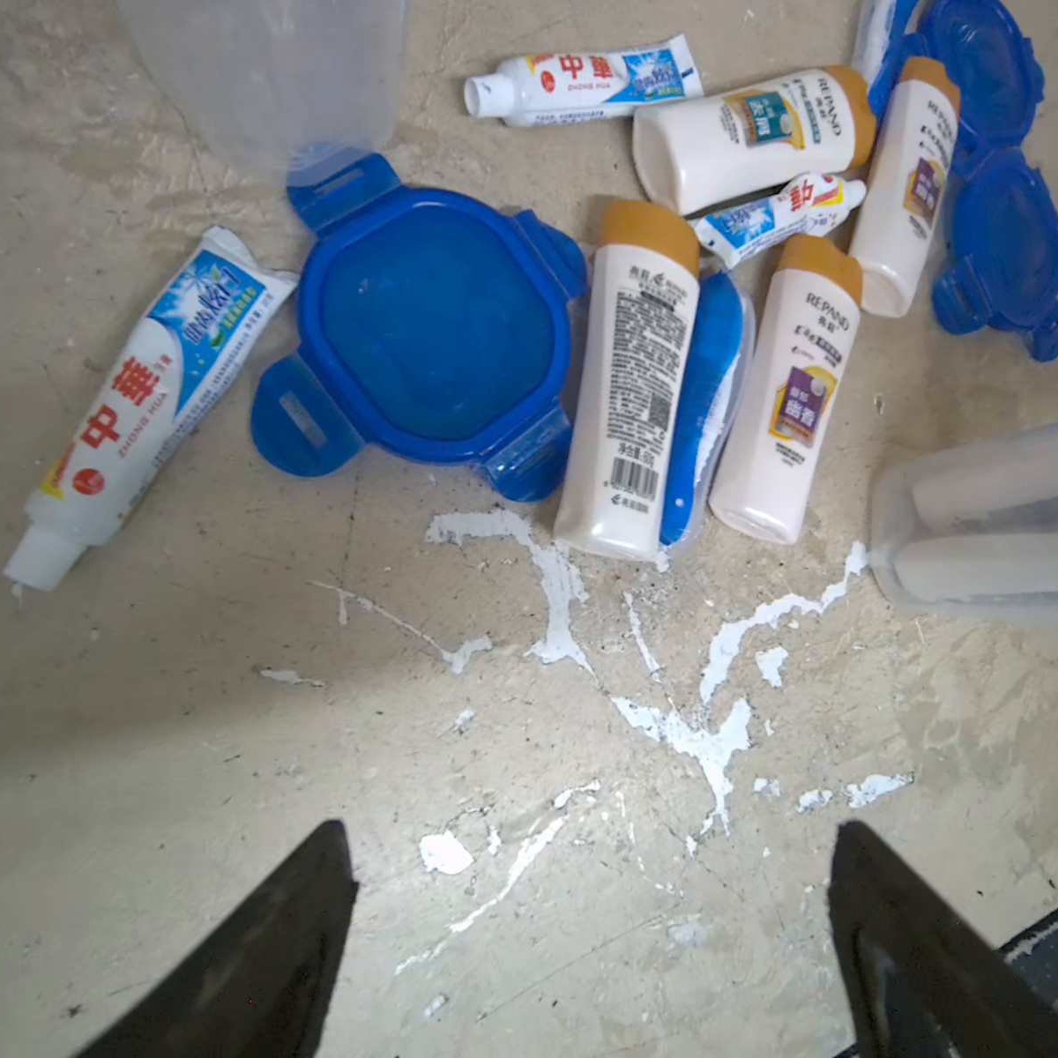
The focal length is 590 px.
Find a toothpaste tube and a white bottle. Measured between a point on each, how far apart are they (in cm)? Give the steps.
Toothpaste tube: at (170, 376), depth ≈ 16.2 cm
White bottle: at (646, 248), depth ≈ 21.0 cm
Offset in the image plane ≈ 14.5 cm
Depth offset = 21.0 - 16.2 = 4.8 cm
Total distance = sqrt(offset in the image plane^2 + depth offset^2) = sqrt(14.5^2 + 4.8^2) = 15.3 cm
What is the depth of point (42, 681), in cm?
15.6
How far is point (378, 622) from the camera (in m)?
0.19
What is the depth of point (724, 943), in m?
0.23
